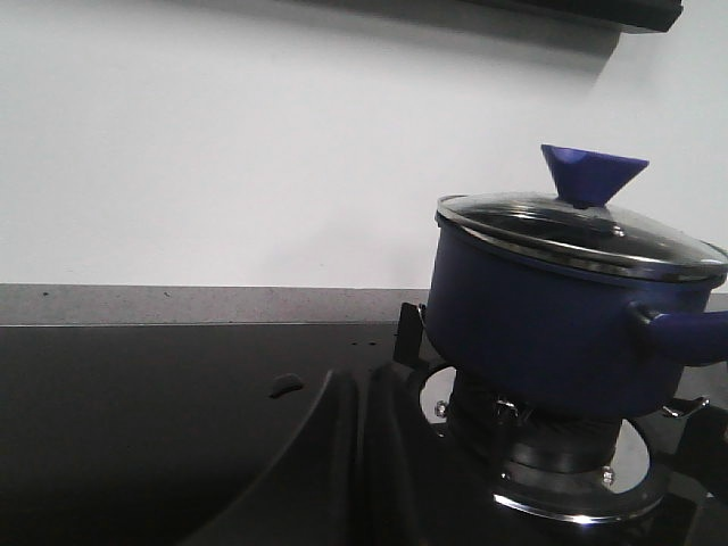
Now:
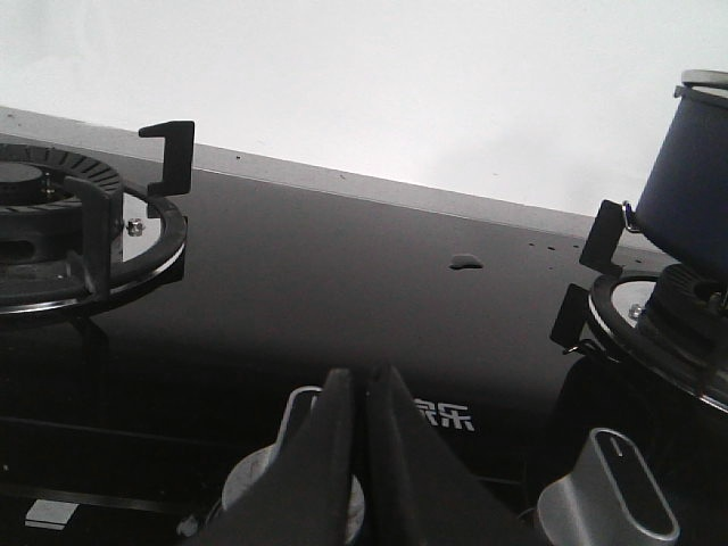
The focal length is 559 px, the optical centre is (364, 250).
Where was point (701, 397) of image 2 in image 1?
[494, 495]
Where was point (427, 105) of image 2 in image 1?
[243, 212]
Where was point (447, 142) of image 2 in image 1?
[270, 243]
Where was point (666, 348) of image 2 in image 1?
[464, 448]
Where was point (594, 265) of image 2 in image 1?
[405, 362]
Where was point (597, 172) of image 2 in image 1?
[414, 249]
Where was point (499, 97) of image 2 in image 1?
[312, 196]
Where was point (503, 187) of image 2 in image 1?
[331, 275]
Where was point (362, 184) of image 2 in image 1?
[188, 300]
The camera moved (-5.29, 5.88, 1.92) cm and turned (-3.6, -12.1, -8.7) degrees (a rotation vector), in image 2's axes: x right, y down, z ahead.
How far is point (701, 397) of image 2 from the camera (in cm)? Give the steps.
In image 1: (494, 495)
Lens distortion: small
Without the rotation = (494, 495) rotated by (3.6, 12.1, 8.7) degrees = (582, 495)
Shift in x = 582 - 701 = -119 px
Pixels from centre = 582 - 364 = 218 px
Depth = (focal length * move right - pixels from centre * move ahead) / shift = (559 * (-5.29) - 218 * 1.92) / (-119) = (-2957.11 - 418.56) / (-119) = -3375.67 / (-119) = 28.4 cm
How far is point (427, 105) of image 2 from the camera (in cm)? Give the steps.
In image 1: (243, 212)
Lens distortion: small
Without the rotation = (243, 212) rotated by (3.6, 12.1, 8.7) degrees = (372, 169)
Shift in y = 169 - 105 = 64 px
Pixels from centre = 169 - 250 = -81 px
Depth = (focal length * move down - pixels from centre * move ahead) / shift = (559 * 5.88 - (-81) * 1.92) / 64 = (3286.92 - (-155.52)) / 64 = 3442.44 / 64 = 53.8 cm
